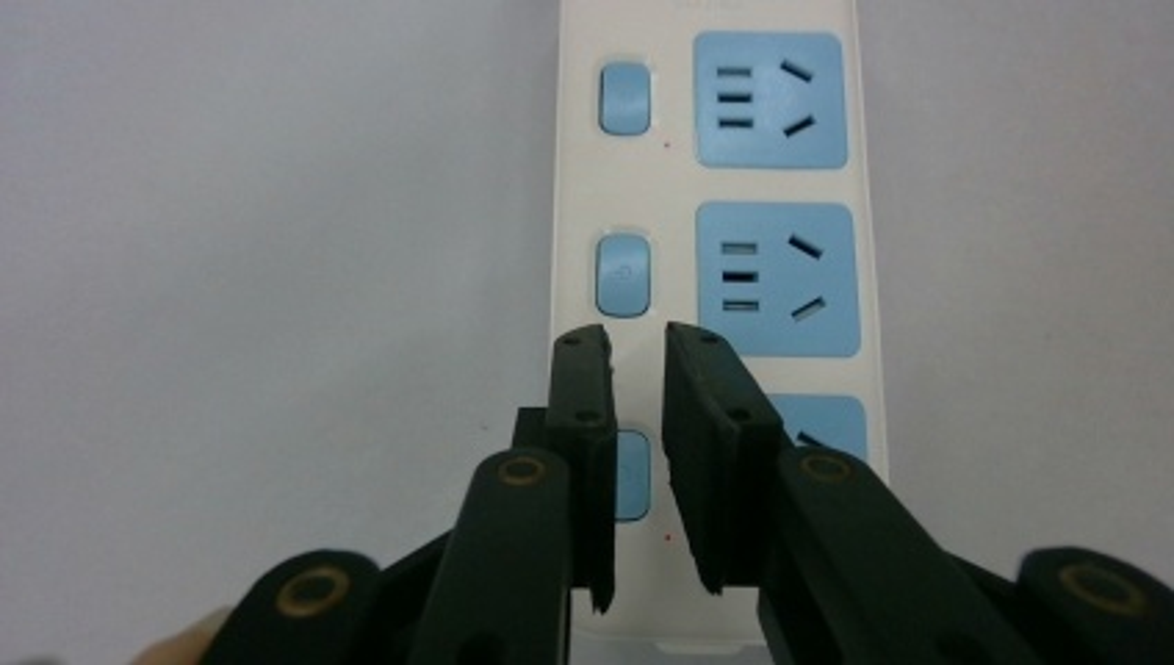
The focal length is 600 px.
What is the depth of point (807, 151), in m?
0.14
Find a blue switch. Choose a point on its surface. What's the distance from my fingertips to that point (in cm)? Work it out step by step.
Where the fingertips would meet: pixel (638, 372), depth ≈ 11.4 cm
Blue switch: pixel (621, 256), depth ≈ 13.4 cm
Forward = object depth - fingertip depth = 13.4 - 11.4 = 2.0 cm
Right of the fingertips ≈ -0.2 cm
Down from the fingertips ≈ -2.4 cm
Total distance = √(forward² + right² + down²) = √(2.0² + (-0.2)² + (-2.4)²) = 3.1 cm
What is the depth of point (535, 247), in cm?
16.3
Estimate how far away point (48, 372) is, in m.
0.16
